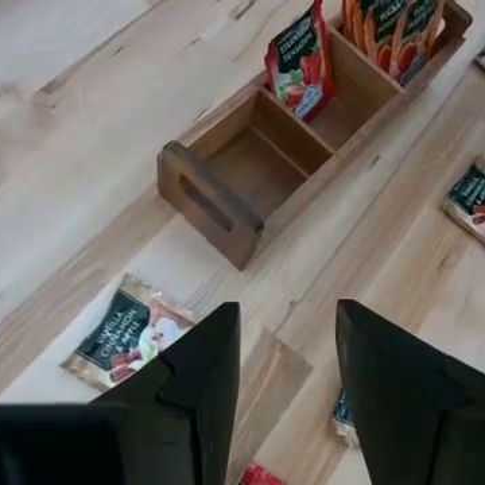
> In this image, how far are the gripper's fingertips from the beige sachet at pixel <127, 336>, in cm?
My estimate: 17.0 cm.
